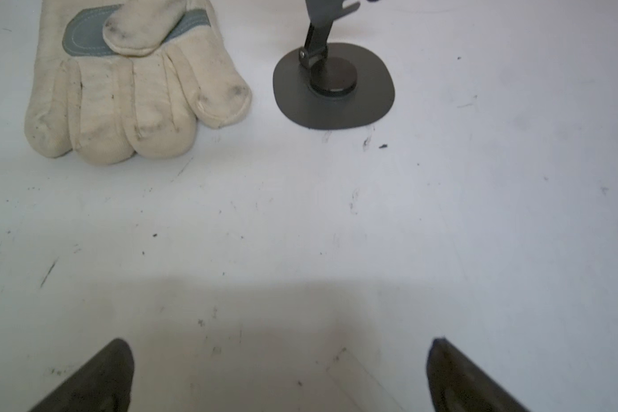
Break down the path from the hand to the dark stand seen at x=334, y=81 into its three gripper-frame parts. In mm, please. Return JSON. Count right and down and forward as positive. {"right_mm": 36, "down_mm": -56, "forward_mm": 144}
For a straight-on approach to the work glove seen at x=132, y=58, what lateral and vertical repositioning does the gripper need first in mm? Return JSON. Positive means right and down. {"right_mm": -103, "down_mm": -68}
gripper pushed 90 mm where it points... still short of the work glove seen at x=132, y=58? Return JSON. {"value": true}
